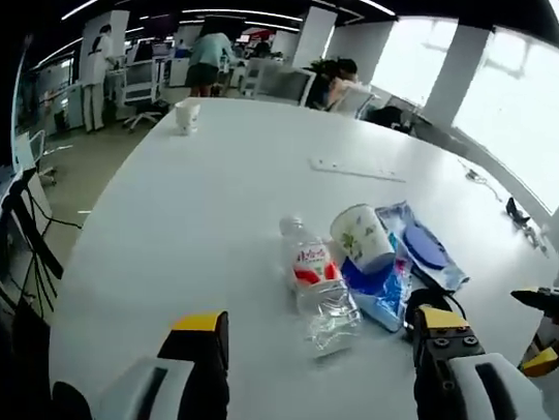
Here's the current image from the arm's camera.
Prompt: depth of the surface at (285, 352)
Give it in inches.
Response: 7.5 inches

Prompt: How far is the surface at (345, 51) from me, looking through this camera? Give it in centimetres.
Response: 432.8 centimetres

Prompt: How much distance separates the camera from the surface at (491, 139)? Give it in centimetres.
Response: 148.2 centimetres

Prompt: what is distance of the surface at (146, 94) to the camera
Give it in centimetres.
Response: 201.3 centimetres

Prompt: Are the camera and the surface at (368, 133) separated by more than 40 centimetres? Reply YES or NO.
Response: YES

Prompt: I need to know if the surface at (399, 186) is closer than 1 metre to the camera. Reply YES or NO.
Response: YES

